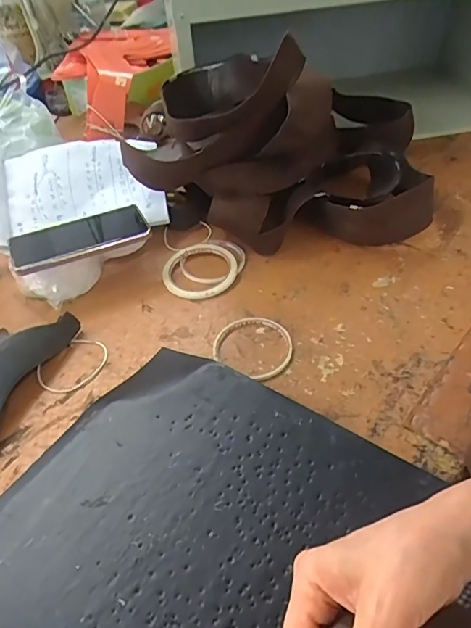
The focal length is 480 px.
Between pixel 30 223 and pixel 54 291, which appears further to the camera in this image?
pixel 30 223

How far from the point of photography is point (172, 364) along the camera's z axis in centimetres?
50.8

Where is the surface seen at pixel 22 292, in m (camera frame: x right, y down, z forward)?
(-0.264, -0.027, 0.601)

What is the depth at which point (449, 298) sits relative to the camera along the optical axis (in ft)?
1.811

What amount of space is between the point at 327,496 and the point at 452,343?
0.752ft

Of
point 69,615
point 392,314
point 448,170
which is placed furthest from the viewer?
point 448,170

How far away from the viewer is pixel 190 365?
0.496m

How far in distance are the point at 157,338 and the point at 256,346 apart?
0.111 meters

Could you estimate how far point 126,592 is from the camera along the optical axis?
0.344 metres

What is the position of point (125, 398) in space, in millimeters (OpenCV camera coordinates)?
(-106, 82, 468)

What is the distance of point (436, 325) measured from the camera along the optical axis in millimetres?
526

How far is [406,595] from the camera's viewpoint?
9.67 inches

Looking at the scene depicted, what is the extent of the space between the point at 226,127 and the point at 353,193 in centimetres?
22.9

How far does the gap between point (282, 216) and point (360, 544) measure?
45.0 cm

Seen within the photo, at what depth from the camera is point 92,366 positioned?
0.521m

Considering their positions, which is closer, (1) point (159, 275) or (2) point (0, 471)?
(2) point (0, 471)

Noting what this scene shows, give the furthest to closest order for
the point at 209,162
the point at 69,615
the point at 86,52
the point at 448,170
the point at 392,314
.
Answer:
the point at 86,52 > the point at 448,170 > the point at 209,162 > the point at 392,314 > the point at 69,615

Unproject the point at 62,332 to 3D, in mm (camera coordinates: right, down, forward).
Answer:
(-192, 20, 537)

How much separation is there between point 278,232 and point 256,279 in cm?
6.9

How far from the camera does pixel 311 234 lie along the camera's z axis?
0.620m

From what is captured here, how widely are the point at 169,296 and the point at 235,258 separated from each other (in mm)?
101

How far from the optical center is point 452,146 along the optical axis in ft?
2.580

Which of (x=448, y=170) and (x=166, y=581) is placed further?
(x=448, y=170)
